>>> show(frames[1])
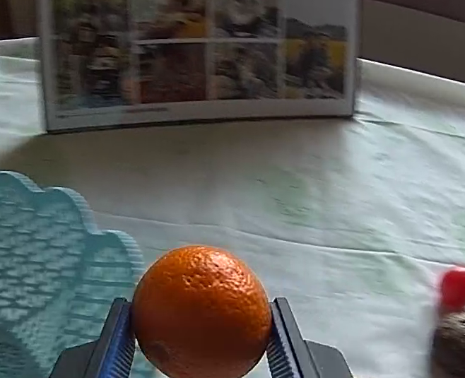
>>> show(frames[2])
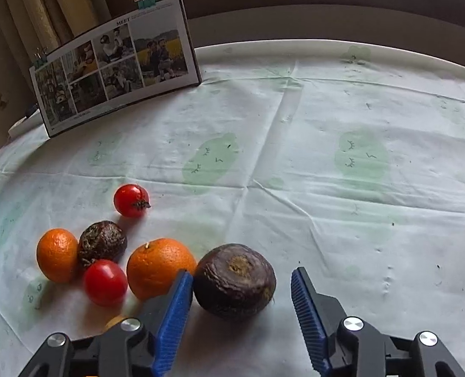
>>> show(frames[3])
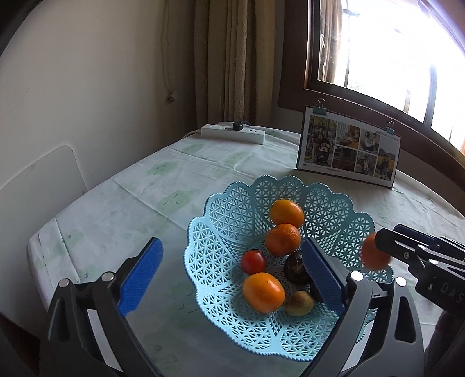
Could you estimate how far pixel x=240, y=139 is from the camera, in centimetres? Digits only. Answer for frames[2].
23.0
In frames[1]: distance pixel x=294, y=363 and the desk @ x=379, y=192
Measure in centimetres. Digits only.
25.5
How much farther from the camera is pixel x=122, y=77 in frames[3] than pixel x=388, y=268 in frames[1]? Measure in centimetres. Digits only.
20.4
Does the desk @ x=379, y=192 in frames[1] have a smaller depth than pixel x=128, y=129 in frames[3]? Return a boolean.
true
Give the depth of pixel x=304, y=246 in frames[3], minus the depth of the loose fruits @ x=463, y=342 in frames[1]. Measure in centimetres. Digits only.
-8.6
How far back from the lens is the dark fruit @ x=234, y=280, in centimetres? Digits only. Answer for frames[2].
11.3
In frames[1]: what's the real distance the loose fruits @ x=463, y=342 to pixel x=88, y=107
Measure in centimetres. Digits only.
32.4
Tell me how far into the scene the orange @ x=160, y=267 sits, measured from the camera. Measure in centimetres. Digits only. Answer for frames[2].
12.2
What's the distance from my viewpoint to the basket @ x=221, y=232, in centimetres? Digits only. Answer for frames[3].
19.7
